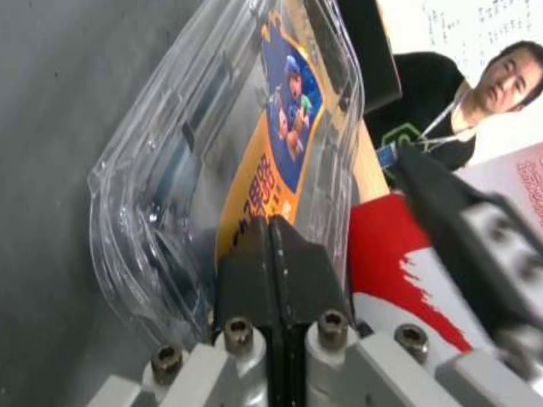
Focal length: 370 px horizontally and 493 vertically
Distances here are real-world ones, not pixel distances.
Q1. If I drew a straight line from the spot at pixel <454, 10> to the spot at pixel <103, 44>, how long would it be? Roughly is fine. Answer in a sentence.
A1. Between the spot at pixel <454, 10> and the spot at pixel <103, 44>, the distance is 277 centimetres.

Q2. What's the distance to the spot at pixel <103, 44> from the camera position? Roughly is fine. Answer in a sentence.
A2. The spot at pixel <103, 44> lies at roughly 12 centimetres from the camera.

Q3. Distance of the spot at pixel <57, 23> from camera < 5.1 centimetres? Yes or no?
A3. no

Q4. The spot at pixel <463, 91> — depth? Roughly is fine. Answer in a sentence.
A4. From the viewpoint of this photo, the spot at pixel <463, 91> is 178 centimetres away.

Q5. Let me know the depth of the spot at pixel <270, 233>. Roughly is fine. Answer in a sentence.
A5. The depth at the spot at pixel <270, 233> is 14 centimetres.

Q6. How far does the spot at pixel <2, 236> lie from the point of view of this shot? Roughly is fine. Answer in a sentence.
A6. The camera is separated from the spot at pixel <2, 236> by 8 centimetres.

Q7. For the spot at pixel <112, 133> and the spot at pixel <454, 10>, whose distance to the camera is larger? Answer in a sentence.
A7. Of the spot at pixel <112, 133> and the spot at pixel <454, 10>, the one farther from the camera is the spot at pixel <454, 10>.

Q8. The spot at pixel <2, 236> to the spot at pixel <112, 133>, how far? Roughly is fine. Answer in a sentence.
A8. Between the spot at pixel <2, 236> and the spot at pixel <112, 133>, the distance is 5 centimetres.

